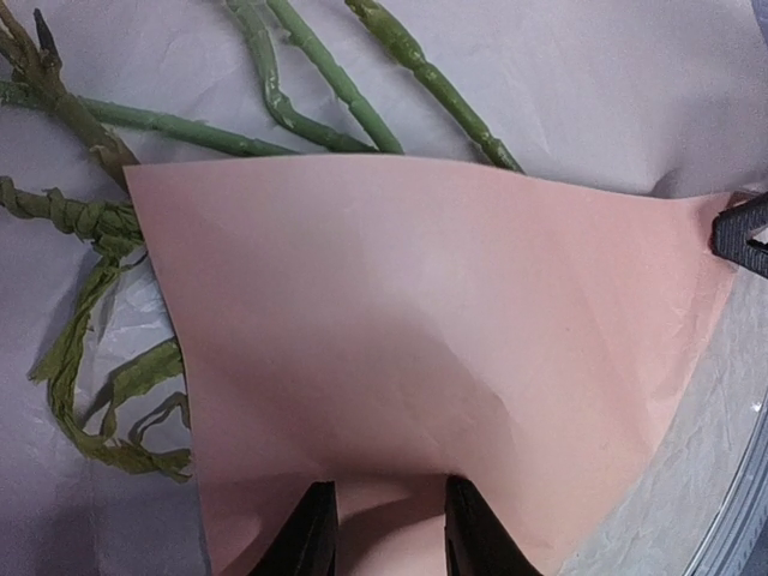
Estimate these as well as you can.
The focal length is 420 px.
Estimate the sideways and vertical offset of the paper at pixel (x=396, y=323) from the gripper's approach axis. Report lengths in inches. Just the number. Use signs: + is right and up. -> [0.1, 1.4]
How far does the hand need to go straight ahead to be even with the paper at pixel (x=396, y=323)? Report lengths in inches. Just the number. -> 0.9
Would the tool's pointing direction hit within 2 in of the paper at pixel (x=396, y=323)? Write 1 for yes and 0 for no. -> 1
